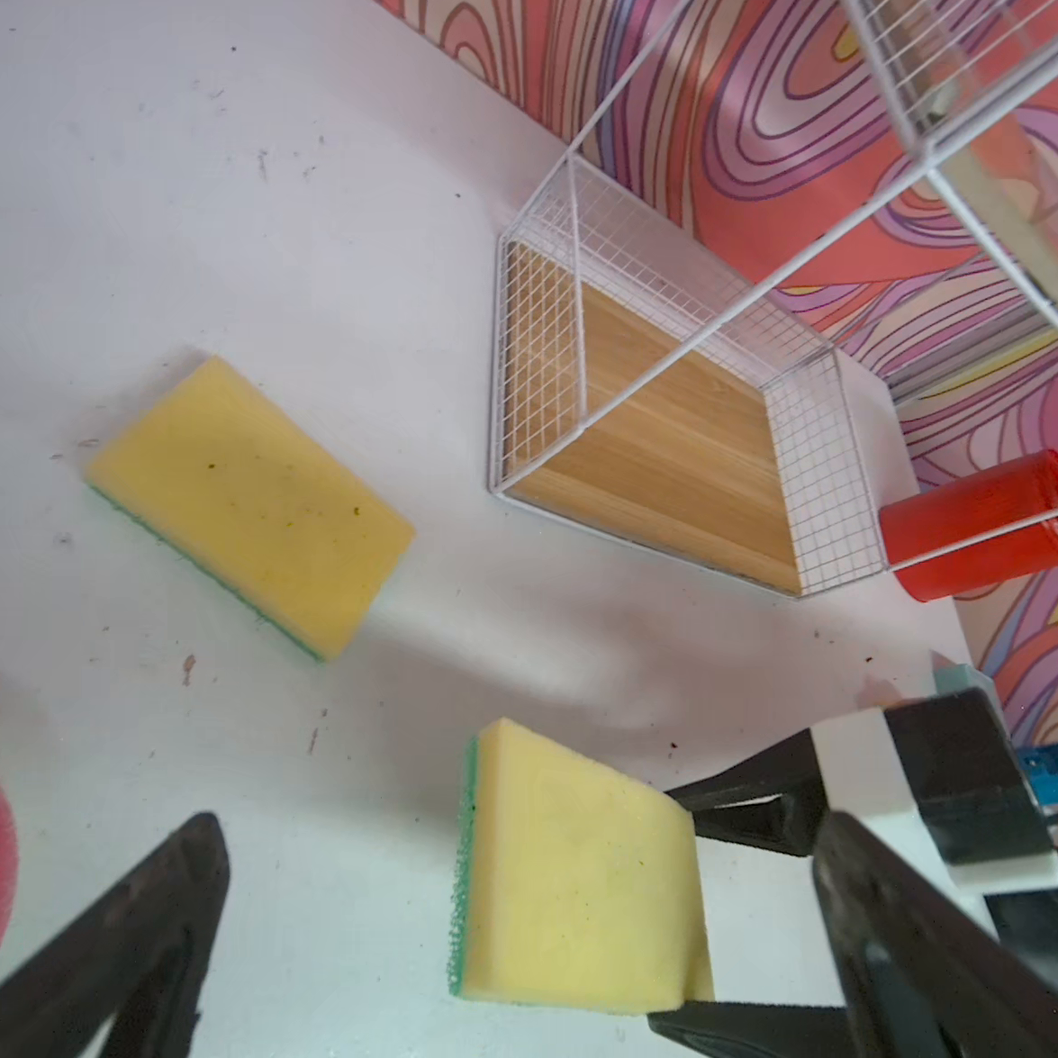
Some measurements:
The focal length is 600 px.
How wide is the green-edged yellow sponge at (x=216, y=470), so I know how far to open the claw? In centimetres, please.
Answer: 6.8 cm
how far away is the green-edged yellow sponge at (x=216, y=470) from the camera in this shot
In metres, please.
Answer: 0.245 m
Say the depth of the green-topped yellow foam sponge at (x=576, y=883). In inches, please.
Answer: 7.5 in
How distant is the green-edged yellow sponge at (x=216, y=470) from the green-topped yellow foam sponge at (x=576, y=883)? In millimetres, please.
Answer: 197 mm
